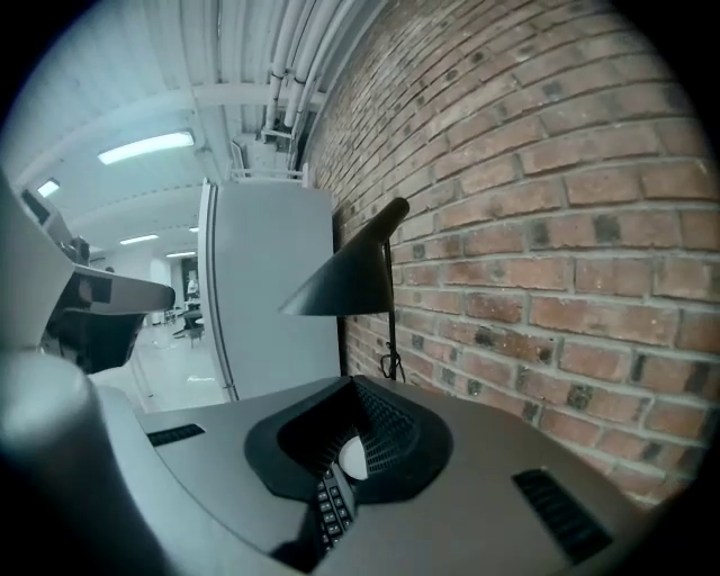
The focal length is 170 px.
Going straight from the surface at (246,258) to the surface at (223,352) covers 0.379 m.
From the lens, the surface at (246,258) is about 0.570 m away.
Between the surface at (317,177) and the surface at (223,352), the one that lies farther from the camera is the surface at (317,177).
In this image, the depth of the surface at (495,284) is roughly 0.250 m.
